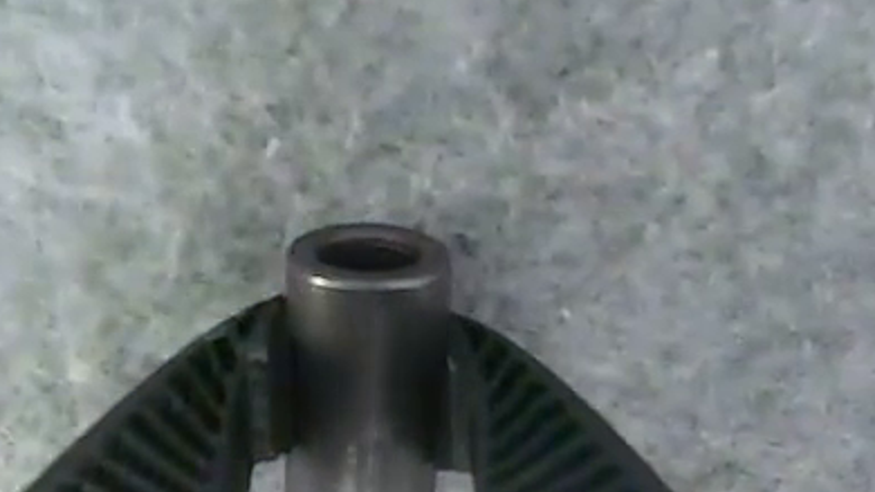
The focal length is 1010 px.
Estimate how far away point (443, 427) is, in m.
0.115
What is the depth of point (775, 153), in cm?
11.9
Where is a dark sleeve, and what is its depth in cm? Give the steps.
Position in the image: (362, 403)
Endpoints: (292, 389), (449, 389)
Size in pixels = 449 − 292 = 157 px
True size ≈ 1.8 cm
Distance from the camera = focal length × true size ÷ size in pixels = 1010 × 1.8 ÷ 157 = 11.6 cm
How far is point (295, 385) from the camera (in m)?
0.115
